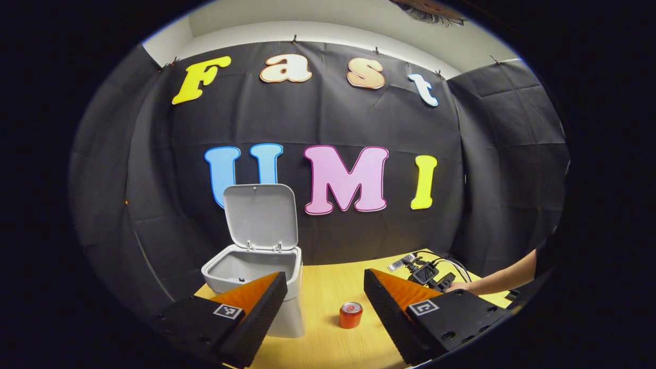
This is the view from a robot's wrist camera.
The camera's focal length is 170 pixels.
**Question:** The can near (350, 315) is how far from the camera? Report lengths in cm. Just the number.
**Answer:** 30.9

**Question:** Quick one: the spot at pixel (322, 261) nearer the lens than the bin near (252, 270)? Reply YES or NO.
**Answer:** NO

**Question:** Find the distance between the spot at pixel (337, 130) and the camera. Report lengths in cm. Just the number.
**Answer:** 64.7

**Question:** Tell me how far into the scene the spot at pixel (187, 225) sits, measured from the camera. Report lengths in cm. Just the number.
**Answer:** 59.2

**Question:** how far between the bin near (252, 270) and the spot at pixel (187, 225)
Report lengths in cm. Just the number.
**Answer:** 49.7

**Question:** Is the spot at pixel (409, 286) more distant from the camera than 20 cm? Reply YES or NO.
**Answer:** NO

